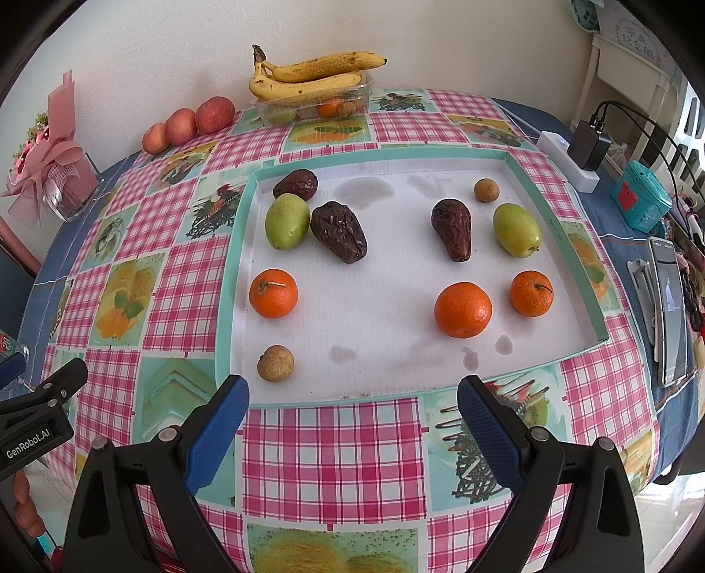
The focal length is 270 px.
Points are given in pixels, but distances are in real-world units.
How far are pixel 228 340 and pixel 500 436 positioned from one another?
0.170 metres

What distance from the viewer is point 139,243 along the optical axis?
0.265 metres

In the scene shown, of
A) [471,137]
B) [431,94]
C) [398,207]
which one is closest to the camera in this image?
[398,207]

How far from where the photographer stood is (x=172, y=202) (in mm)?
290

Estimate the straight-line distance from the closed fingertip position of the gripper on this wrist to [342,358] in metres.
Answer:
0.051

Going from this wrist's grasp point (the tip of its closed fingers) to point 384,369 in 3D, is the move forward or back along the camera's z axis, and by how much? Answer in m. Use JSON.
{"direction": "forward", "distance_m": 0.045}

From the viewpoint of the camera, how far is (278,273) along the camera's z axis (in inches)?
7.23

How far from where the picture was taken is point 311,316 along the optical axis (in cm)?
19.5

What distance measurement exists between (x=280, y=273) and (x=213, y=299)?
0.259 ft

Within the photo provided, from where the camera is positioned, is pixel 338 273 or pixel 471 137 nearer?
pixel 338 273

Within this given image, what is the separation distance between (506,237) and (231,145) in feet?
1.266

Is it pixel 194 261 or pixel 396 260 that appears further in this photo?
pixel 194 261

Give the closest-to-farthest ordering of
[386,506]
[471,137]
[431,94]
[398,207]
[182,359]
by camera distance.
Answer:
1. [386,506]
2. [182,359]
3. [398,207]
4. [471,137]
5. [431,94]

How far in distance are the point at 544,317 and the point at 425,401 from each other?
0.120 metres

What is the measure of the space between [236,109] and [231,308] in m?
0.484

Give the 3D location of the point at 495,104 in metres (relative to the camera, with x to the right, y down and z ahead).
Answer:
(0.272, -0.375, 0.355)

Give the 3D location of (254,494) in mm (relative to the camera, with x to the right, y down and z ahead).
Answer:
(-65, 128, 139)

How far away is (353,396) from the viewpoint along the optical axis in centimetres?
16.9

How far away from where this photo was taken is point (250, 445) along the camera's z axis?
157 millimetres

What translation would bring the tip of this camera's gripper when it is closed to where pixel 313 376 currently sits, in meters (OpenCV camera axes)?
(-0.026, 0.013, 0.047)

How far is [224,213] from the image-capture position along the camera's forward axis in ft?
0.865

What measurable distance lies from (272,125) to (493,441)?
1.527ft

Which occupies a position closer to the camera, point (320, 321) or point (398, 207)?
point (320, 321)

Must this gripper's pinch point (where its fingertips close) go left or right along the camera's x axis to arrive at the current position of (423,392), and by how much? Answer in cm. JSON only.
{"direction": "right", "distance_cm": 4.6}

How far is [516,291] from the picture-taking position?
0.171 metres

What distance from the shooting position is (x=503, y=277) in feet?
0.643

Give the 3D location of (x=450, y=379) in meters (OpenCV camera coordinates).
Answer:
(0.066, 0.051, 0.167)
